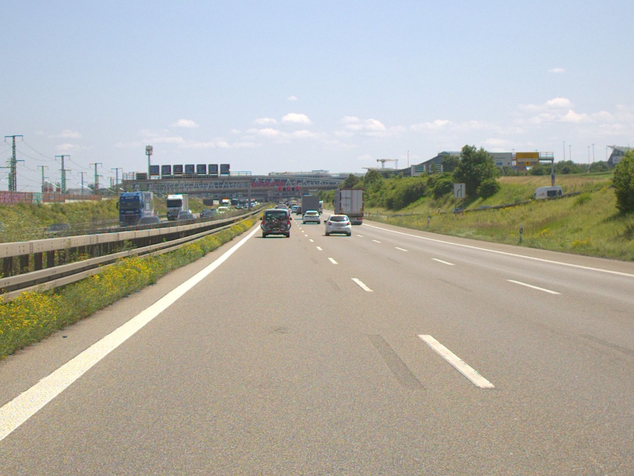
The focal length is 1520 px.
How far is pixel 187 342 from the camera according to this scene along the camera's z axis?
17.8 meters

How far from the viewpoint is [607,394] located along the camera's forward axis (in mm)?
13109

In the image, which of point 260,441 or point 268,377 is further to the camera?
point 268,377

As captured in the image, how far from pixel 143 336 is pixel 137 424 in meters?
7.55

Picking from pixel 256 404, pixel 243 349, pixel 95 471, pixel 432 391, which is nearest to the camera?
pixel 95 471

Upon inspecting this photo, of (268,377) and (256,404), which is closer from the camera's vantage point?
(256,404)

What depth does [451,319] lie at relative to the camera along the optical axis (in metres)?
22.2

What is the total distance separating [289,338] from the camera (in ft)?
60.8

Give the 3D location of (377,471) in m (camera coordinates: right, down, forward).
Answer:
(0.36, 1.38, 9.07)

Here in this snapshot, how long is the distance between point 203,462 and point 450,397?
12.9 feet

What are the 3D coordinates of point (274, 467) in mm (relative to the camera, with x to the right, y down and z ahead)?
(-254, 1373, 9158)

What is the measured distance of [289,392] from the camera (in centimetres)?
1304

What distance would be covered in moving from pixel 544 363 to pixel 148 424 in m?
5.86

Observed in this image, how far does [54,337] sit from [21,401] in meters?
6.08

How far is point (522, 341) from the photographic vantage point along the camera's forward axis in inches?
725

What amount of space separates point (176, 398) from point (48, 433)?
7.01 ft

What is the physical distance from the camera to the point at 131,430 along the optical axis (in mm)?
10596

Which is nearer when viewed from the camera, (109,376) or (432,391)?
(432,391)

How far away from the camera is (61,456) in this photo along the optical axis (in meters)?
9.52

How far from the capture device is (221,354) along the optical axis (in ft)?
53.8

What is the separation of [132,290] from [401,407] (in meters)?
15.2

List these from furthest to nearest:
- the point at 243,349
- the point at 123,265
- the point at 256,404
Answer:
the point at 123,265 → the point at 243,349 → the point at 256,404

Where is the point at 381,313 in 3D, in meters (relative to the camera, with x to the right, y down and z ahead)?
(0.99, 1.15, 23.32)
